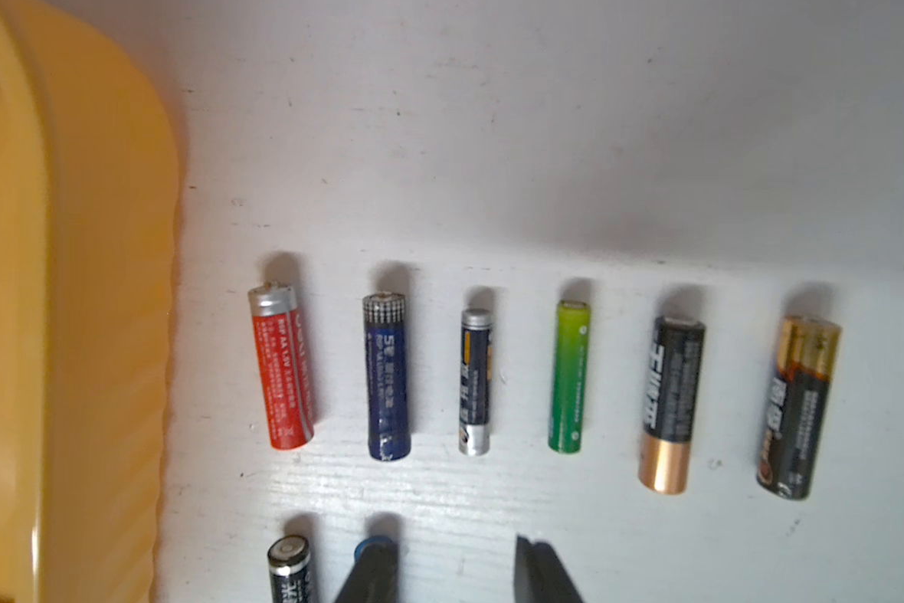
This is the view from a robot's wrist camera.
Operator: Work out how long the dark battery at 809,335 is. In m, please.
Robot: 0.049 m, roughly.
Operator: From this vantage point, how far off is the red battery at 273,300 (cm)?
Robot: Approximately 15.2 cm.
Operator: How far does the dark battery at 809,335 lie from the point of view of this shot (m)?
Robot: Depth: 0.143 m.
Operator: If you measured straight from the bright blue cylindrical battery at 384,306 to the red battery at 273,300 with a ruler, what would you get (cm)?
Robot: Around 3.3 cm.
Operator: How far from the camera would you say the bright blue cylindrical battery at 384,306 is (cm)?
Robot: Somewhere near 14.9 cm.
